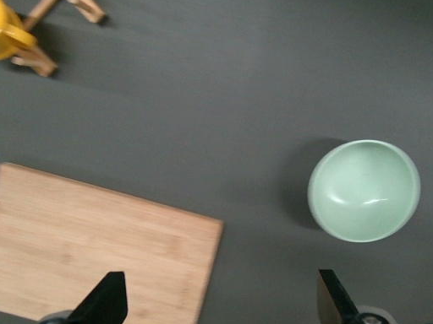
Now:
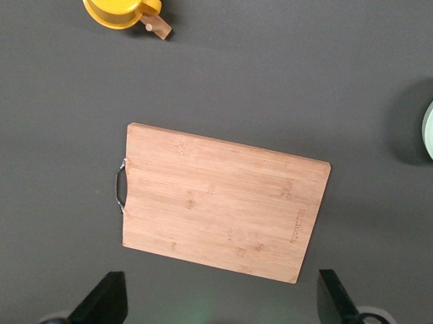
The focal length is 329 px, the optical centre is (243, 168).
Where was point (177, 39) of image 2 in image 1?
[62, 77]
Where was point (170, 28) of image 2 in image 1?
[54, 66]
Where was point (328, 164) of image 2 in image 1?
[218, 222]
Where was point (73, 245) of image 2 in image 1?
out of view
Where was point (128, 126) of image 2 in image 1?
[0, 165]
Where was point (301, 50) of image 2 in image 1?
[191, 100]
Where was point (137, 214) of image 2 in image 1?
[3, 268]
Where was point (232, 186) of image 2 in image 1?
[114, 241]
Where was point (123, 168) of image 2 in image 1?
out of view
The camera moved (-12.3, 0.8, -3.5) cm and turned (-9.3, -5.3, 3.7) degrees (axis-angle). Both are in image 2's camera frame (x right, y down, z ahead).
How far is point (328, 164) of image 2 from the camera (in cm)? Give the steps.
Same point in image 1: (218, 222)
Lens distortion: small
Corrected for the turn = (218, 222) rotated by (9.3, 5.3, -3.7) degrees = (250, 169)
Disparity in x = 250 - 328 = -78 px
Pixels from centre = 250 - 243 = 7 px
Depth = (focal length * move right - pixels from centre * move ahead) / disparity = (329 * (-12.3) - 7 * (-3.5)) / (-78) = (-4046.7 - (-24.5)) / (-78) = -4022.2 / (-78) = 51.6 cm
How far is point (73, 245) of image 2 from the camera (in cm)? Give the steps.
Same point in image 1: out of view, so can't triangulate
Depth by eye ~ 63.6 cm
